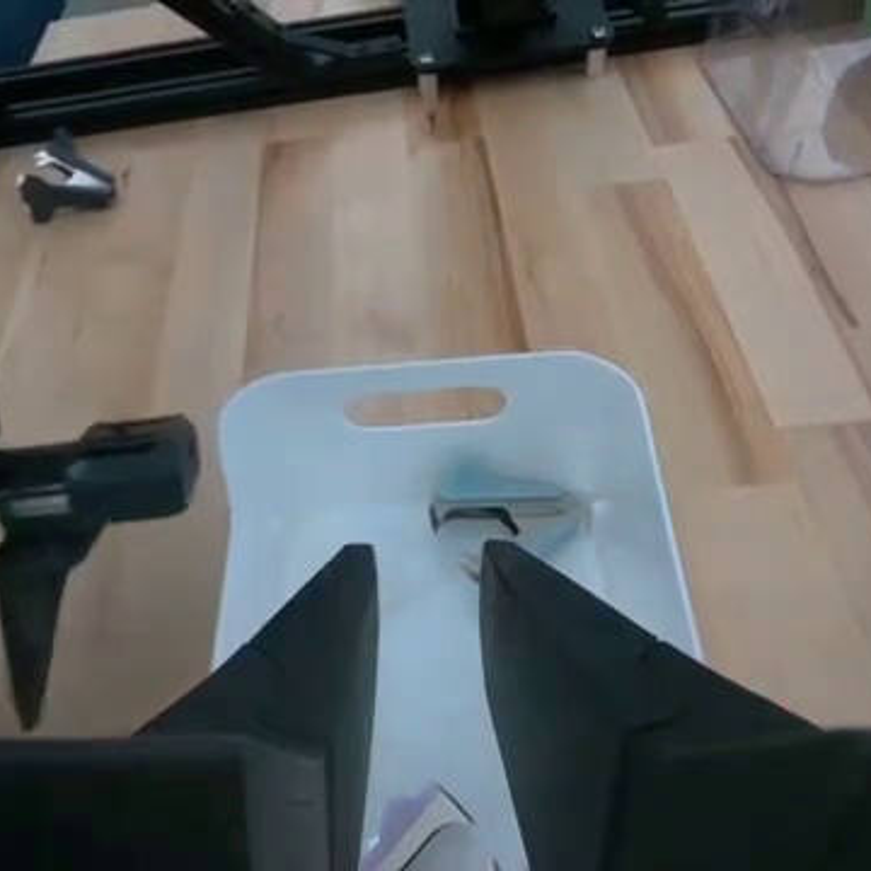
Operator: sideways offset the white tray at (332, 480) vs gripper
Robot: It comes to 2.0cm to the left.
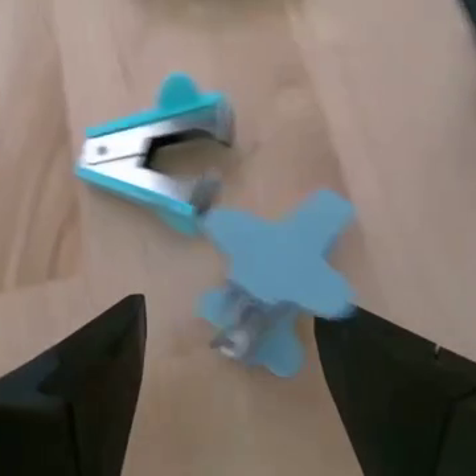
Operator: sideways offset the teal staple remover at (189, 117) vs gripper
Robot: It comes to 1.2cm to the left.
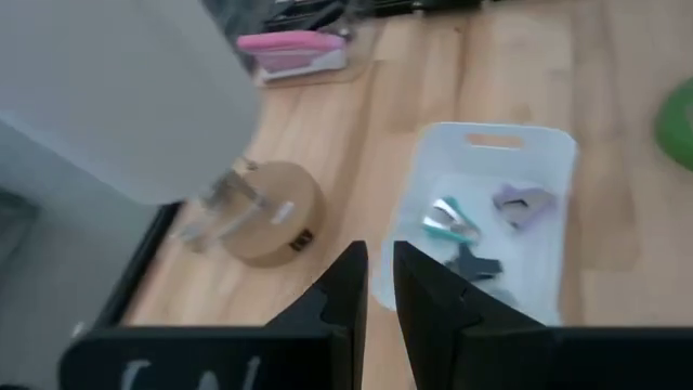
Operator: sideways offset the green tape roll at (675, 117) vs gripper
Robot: It comes to 31.8cm to the right.
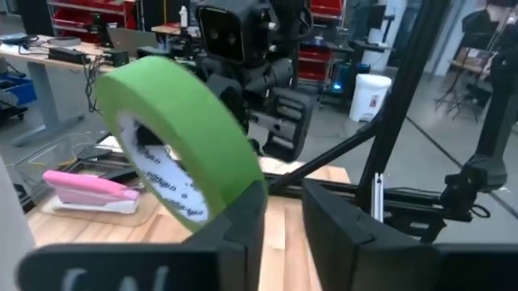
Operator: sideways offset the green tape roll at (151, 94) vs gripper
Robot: It comes to 5.6cm to the left.
